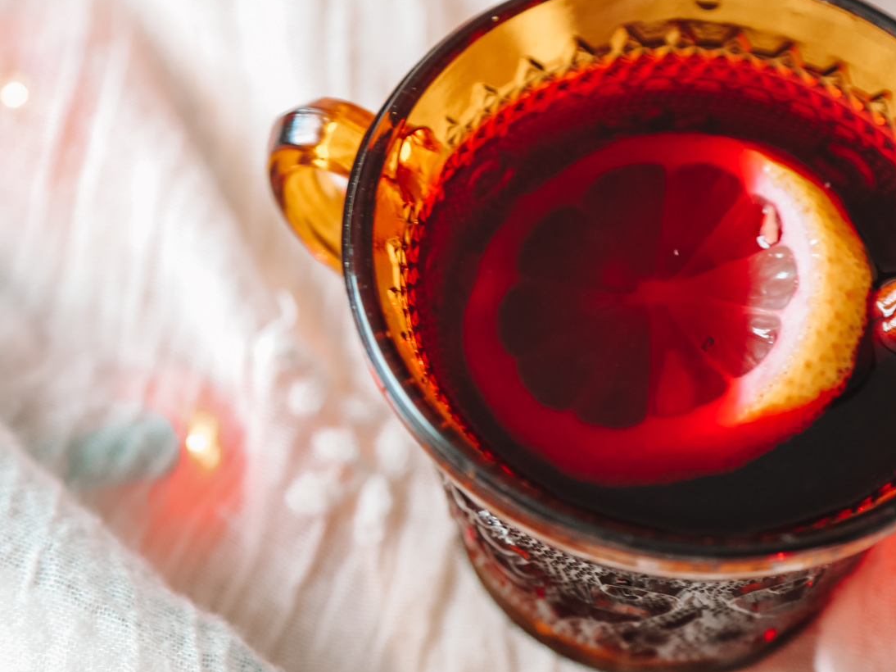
larger camera distance the citrus slice located at [667, 307] or the mug rim located at [589, 522] ... the citrus slice
the citrus slice located at [667, 307] width estimate ... 0.052 meters
the amber glass mug located at [558, 57] / the mug rim located at [589, 522] distance ... 0.071 meters
distance from camera to the amber glass mug located at [558, 57] ... 0.284 meters
